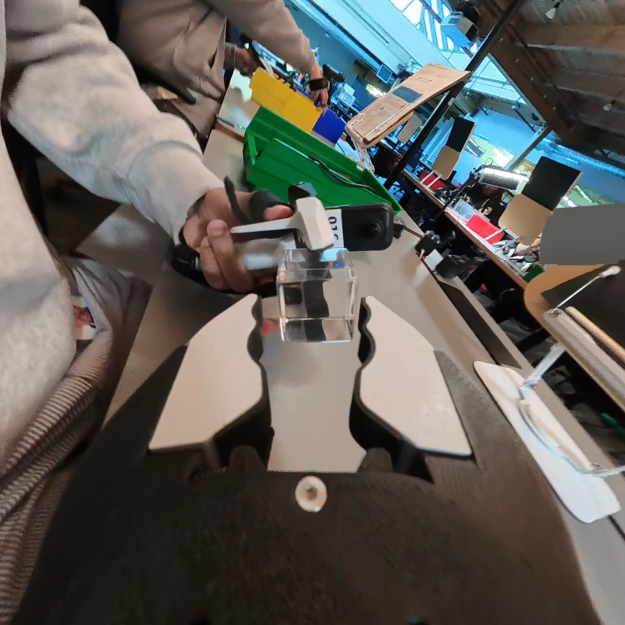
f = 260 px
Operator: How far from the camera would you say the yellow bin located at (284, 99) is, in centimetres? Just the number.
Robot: 104.4
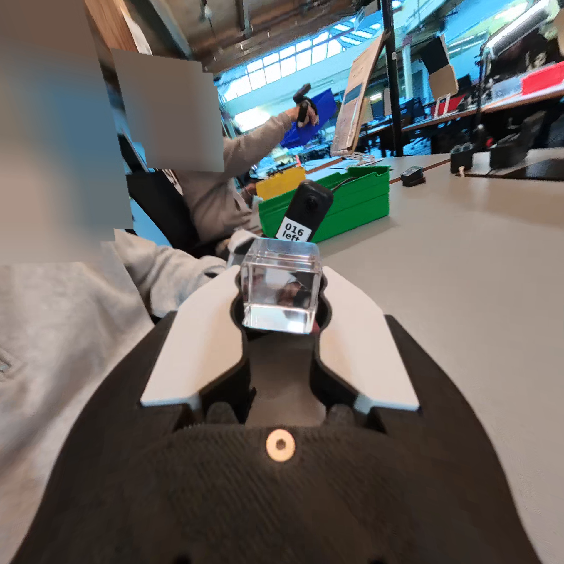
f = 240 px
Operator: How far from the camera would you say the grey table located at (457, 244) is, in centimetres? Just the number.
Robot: 34.6
